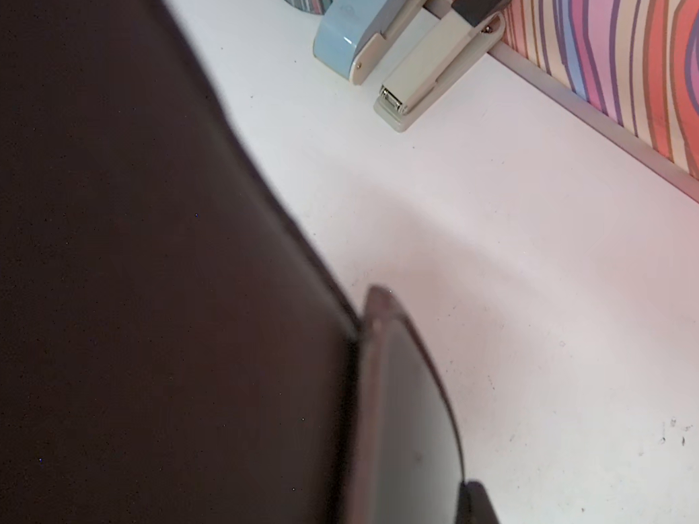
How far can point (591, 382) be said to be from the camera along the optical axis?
1.061 feet

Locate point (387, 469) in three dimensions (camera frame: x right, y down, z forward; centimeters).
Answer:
(0.6, 2.6, 6.2)

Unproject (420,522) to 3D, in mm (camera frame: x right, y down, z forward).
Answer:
(12, 38, 71)

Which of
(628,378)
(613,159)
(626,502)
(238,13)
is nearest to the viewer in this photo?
(626,502)

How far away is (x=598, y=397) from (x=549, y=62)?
0.293 m

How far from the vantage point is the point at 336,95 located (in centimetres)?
38.1

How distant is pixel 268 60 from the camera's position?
1.272ft

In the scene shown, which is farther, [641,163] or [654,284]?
[641,163]

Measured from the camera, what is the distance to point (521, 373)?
326 millimetres

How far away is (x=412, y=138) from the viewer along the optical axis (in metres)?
0.373

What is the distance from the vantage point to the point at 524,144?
37.4 cm

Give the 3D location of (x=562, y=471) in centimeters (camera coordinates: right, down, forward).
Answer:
(15.5, 14.2, 30.8)

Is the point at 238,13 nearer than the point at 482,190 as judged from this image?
No

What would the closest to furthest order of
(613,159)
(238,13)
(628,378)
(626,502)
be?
(626,502), (628,378), (613,159), (238,13)

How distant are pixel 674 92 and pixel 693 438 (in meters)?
0.272

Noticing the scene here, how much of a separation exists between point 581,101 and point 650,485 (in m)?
0.315

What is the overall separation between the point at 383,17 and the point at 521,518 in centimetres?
36.5

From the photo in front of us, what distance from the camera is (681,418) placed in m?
0.316

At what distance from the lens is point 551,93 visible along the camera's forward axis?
1.312 ft

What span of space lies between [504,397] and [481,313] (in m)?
0.061

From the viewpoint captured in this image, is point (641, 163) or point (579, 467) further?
point (641, 163)

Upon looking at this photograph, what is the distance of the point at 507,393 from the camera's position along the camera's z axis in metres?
0.322

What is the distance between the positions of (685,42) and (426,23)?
0.715 ft
